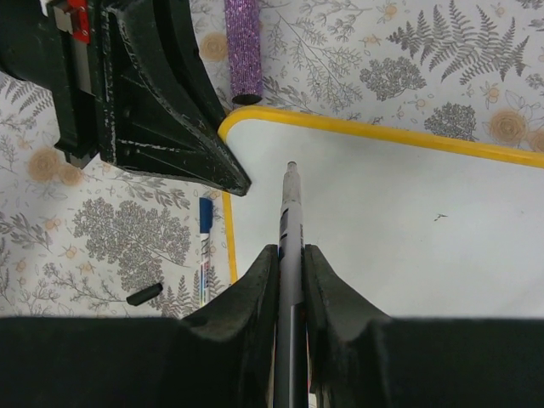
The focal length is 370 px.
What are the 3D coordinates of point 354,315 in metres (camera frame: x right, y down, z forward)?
(0.018, 0.024, 0.076)

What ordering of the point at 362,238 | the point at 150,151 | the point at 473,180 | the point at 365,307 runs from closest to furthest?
1. the point at 365,307
2. the point at 473,180
3. the point at 150,151
4. the point at 362,238

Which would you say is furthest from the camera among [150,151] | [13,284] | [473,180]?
[13,284]

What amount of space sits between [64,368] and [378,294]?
0.272 metres

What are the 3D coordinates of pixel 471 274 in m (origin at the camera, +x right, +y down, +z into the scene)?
(0.134, 0.047, 0.237)

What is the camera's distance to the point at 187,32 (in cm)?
19.7

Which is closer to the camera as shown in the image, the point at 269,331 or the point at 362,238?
the point at 269,331

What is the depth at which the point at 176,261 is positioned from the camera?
17.25 inches

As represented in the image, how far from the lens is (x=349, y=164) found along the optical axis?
0.678ft

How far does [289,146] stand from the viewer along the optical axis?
0.689 feet

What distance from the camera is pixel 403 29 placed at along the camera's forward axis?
0.427m

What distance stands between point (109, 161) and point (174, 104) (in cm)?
5.8

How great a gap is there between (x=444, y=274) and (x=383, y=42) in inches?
11.92

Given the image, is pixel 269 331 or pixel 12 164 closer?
pixel 269 331

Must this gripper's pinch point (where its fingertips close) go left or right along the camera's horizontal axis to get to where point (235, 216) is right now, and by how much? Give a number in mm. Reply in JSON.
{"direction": "left", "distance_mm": 33}

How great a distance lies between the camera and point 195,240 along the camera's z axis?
0.437m

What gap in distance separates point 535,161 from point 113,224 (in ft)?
1.419

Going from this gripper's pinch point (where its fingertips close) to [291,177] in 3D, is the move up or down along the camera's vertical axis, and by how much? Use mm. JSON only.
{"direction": "up", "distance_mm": 32}

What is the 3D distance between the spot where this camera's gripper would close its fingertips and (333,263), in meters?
0.128

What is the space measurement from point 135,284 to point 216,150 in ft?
0.960

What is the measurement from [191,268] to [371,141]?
0.302 m

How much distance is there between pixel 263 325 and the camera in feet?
0.270

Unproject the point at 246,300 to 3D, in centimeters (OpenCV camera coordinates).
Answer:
(-0.6, 2.3, 8.8)

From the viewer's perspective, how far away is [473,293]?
0.815ft

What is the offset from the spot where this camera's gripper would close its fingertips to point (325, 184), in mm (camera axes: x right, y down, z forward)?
(24, -32, 72)

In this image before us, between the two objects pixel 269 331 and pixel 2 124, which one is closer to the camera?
pixel 269 331

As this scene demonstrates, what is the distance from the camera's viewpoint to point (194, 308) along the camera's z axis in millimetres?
427
